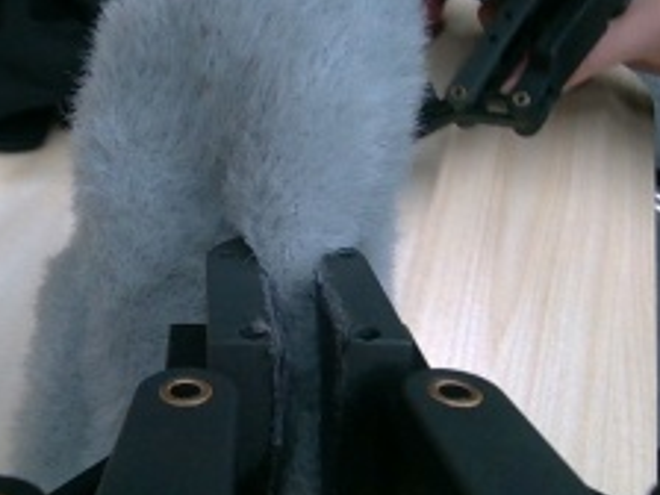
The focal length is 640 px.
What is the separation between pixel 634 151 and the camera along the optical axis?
1.121 ft

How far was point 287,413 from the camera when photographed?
0.307 ft

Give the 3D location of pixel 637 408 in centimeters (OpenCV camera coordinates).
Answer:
(11.5, 6.1, 26.3)

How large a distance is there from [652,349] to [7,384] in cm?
24.7

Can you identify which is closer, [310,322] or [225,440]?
[225,440]

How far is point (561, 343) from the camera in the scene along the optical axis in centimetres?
26.6

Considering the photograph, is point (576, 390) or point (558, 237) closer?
point (576, 390)

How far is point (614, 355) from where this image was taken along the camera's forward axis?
0.273 m

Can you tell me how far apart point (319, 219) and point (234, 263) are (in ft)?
0.065

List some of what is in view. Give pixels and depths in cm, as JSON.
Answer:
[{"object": "mitten", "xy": [248, 104], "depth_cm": 12.4}]

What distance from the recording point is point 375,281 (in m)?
0.098

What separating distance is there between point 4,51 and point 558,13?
0.205m

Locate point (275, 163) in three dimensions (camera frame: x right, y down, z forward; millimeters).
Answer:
(-10, -15, 118)

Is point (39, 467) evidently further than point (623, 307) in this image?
No

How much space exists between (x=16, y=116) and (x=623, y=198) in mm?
270

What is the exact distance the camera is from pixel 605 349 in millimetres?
273

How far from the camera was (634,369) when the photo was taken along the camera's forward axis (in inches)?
10.72

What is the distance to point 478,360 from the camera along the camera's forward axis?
0.248 m
